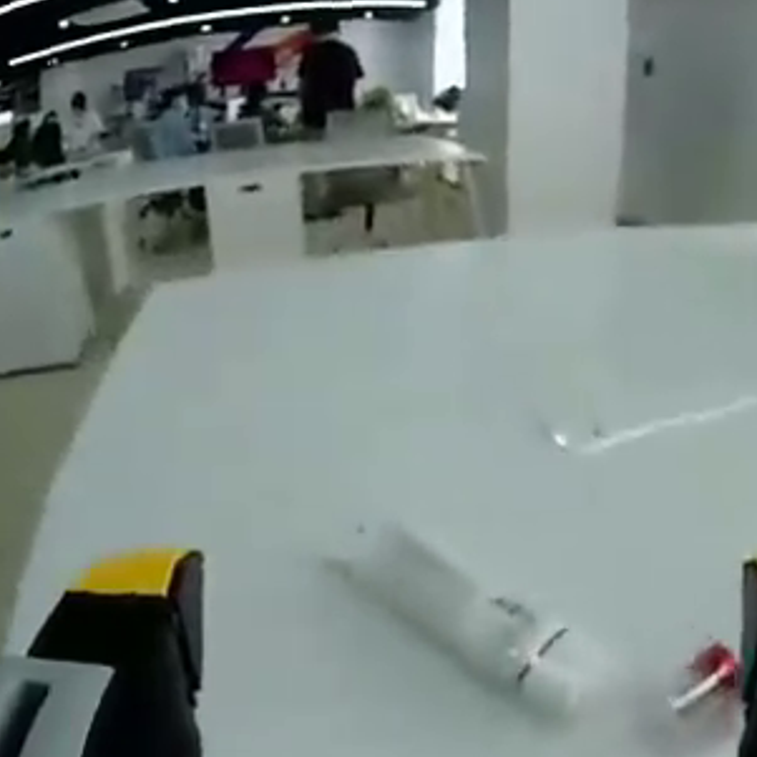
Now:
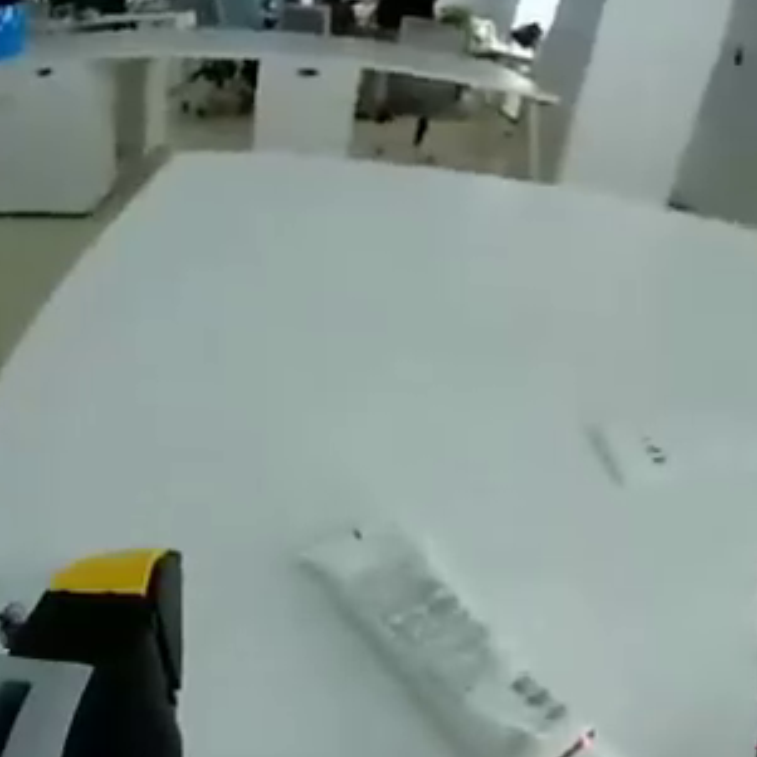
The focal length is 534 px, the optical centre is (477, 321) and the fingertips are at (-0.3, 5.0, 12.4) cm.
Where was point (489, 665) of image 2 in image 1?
[473, 591]
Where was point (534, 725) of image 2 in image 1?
[516, 628]
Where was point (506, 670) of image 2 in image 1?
[487, 592]
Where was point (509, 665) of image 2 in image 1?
[489, 589]
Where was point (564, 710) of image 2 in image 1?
[540, 615]
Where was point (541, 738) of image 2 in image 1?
[524, 636]
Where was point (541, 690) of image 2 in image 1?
[518, 603]
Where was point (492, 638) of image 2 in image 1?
[476, 574]
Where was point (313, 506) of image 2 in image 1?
[324, 521]
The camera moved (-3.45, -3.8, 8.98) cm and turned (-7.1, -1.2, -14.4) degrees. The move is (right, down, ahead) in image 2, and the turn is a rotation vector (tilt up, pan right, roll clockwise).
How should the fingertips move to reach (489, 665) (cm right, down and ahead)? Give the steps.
In image 1: (473, 591)
Lens distortion: too large to triangulate
Depth ≈ 21.5 cm
Right of the camera ≈ 0.5 cm
Down from the camera ≈ 16.2 cm
Offset = (right, down, depth) - fingertips = (0.5, 16.2, 21.5) - (-0.3, 5.0, 12.4) = (0.8, 11.2, 9.1) cm
Between the fingers? no
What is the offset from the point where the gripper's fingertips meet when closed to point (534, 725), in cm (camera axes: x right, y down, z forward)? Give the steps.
In image 1: (516, 628)
Lens distortion: too large to triangulate
Depth ≈ 17.7 cm
Right of the camera ≈ 2.4 cm
Down from the camera ≈ 17.0 cm
Offset = (right, down, depth) - fingertips = (2.4, 17.0, 17.7) - (-0.3, 5.0, 12.4) = (2.7, 12.0, 5.3) cm
Between the fingers? no
